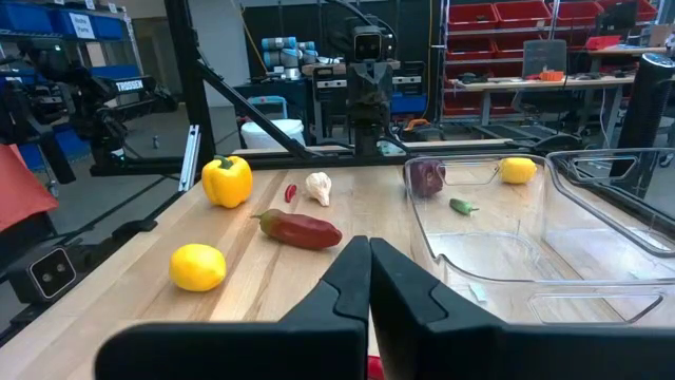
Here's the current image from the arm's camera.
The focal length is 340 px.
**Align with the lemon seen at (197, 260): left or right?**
left

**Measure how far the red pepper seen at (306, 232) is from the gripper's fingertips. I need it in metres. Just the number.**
0.341

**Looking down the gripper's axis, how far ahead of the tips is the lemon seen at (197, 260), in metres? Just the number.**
0.216

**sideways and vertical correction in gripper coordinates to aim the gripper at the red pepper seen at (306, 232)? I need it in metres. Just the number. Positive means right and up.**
-0.054, -0.149

